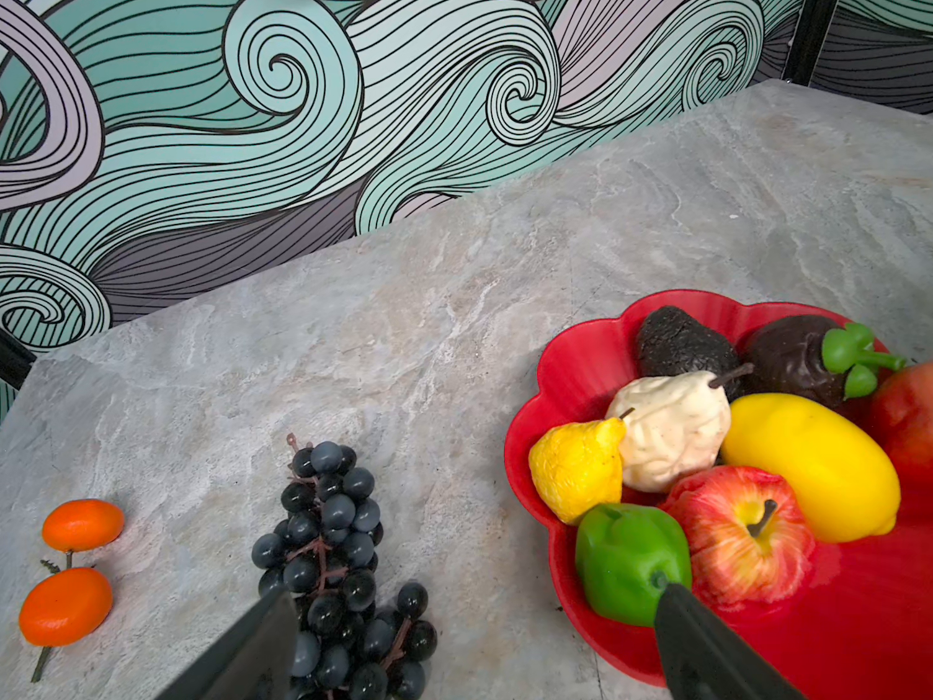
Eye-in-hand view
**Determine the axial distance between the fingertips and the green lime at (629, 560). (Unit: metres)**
I'd say 0.058m.

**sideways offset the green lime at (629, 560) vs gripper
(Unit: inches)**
That's 2.5in right.

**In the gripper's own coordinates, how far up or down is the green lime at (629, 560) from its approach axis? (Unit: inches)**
Shift 2.4in down.

